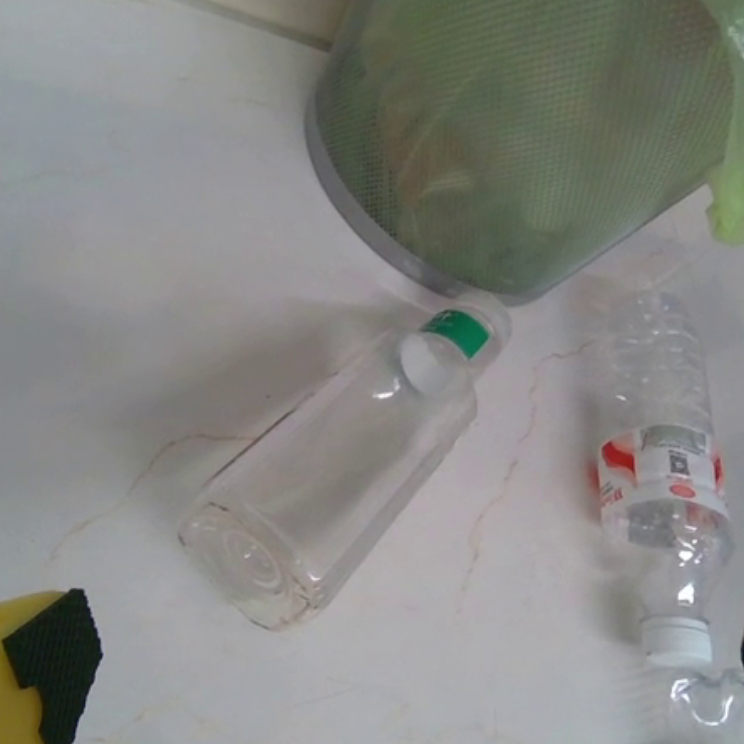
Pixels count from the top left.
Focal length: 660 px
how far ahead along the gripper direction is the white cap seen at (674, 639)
6.5 inches from the fingertips.

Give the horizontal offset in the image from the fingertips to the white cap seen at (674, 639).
It's 5.1 inches right.

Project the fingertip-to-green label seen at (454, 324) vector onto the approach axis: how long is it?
Roughly 9.7 inches ahead of the tips.

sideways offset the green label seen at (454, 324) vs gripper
Estimate: 0.9 inches right.

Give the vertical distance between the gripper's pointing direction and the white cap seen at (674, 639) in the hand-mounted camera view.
7.1 inches down relative to the gripper axis.

